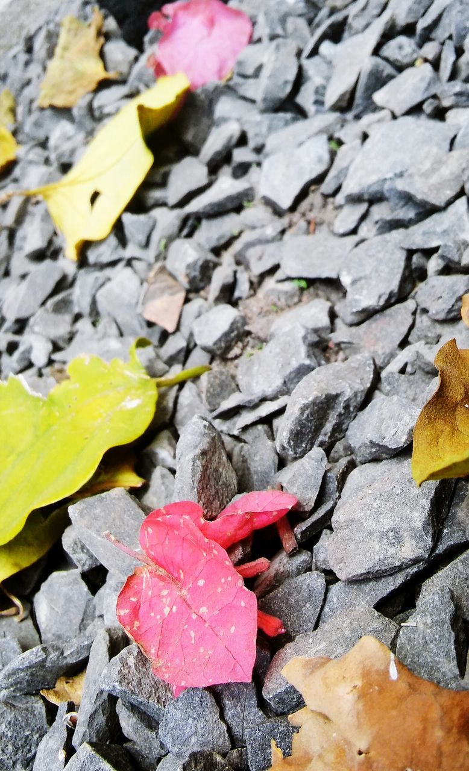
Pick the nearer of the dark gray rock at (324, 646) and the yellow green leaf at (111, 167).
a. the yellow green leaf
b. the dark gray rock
b

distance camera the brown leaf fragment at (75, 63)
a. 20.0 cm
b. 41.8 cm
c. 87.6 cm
b

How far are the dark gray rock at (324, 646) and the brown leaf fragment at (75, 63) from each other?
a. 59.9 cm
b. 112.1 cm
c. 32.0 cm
c

